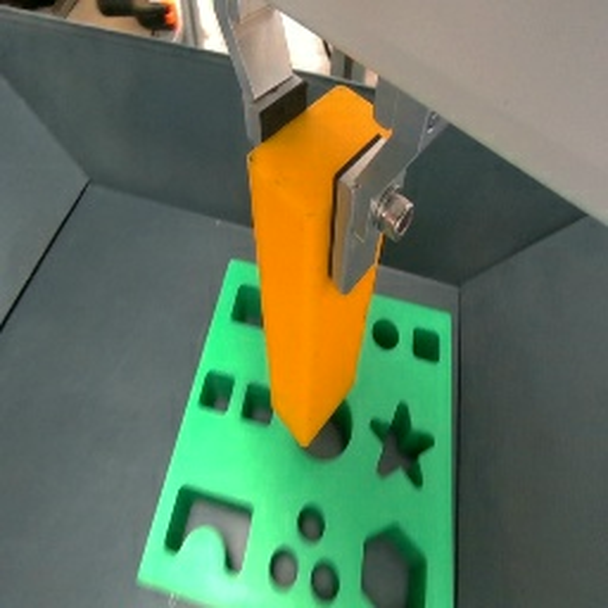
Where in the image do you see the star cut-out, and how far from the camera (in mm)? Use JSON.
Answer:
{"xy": [400, 440], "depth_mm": 353}

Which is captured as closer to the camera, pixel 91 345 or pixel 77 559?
pixel 77 559

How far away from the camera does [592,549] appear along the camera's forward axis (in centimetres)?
25.6

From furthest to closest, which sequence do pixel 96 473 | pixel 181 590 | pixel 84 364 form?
pixel 84 364 → pixel 96 473 → pixel 181 590

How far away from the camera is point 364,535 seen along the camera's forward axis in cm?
28.6

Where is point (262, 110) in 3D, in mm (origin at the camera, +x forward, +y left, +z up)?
(131, 12, 52)

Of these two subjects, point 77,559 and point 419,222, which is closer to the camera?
point 77,559

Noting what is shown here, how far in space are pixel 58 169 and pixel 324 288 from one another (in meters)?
0.459

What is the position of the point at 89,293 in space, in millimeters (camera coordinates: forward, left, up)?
(427, 242, 9)

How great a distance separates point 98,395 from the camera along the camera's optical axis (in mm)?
378

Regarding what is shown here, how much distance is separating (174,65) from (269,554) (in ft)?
1.199

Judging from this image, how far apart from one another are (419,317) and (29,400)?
399 millimetres

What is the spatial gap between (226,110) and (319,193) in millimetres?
317

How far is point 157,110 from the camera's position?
0.418m

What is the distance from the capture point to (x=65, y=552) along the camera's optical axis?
32.0 centimetres

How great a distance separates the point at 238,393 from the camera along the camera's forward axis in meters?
0.330

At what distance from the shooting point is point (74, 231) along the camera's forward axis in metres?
0.464

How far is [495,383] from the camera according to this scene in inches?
14.09
